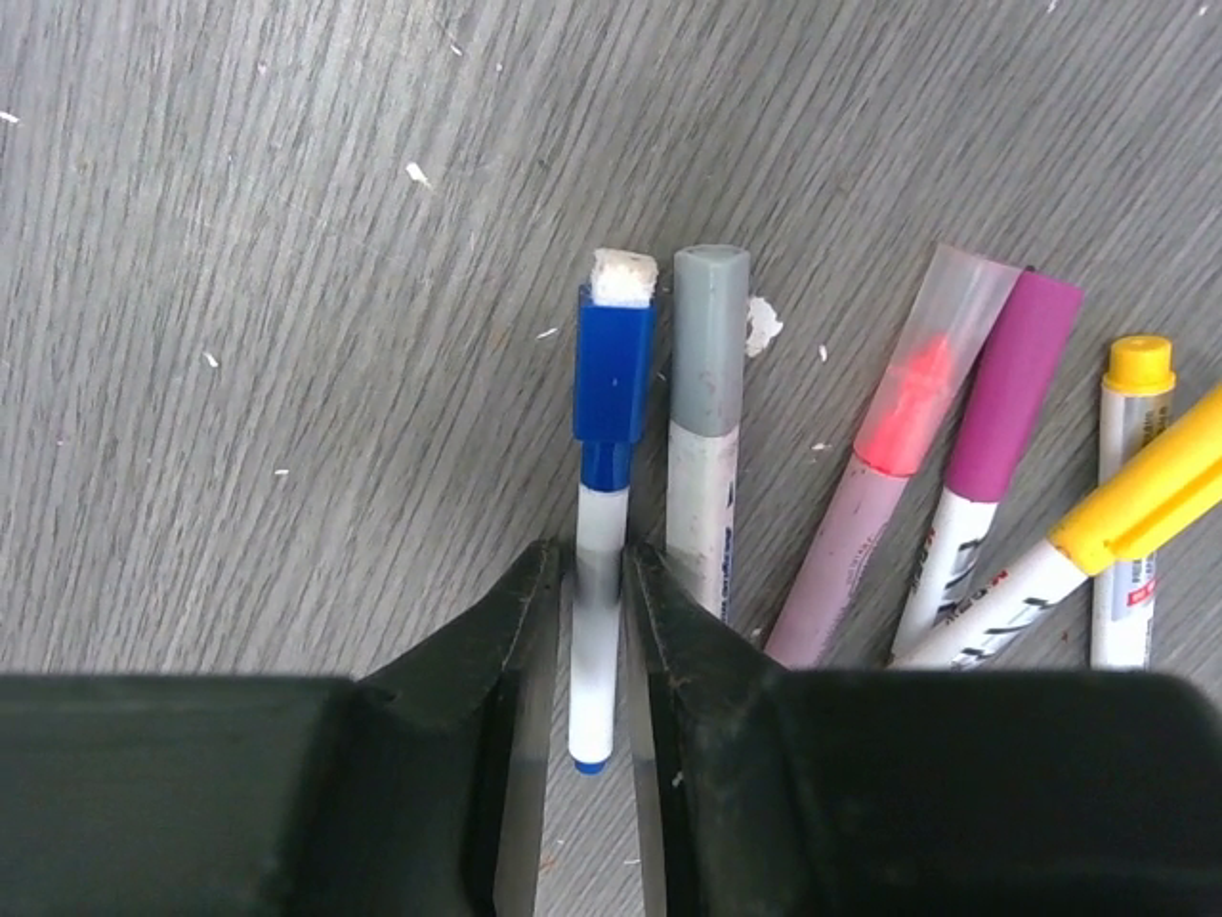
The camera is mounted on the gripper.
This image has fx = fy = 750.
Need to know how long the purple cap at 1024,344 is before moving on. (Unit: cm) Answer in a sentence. I'd put the purple cap at 1024,344 at 4.0 centimeters.
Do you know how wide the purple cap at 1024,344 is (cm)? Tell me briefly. 1.1 centimeters
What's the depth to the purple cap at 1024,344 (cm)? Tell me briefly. Roughly 12.5 centimeters from the viewpoint.
